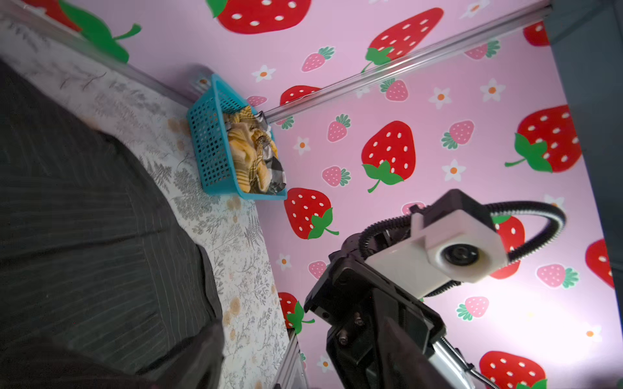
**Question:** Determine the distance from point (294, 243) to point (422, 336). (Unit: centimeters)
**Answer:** The distance is about 65.5cm.

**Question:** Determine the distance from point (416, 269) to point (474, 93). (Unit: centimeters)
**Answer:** The distance is about 72.5cm.

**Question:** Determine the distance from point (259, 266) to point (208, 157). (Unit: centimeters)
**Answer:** The distance is about 34.4cm.

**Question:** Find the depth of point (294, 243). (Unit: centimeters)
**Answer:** The camera is 79.2cm from point (294, 243).

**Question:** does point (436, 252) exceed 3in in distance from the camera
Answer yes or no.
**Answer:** yes

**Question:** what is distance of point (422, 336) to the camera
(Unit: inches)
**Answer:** I'd estimate 5.8in.

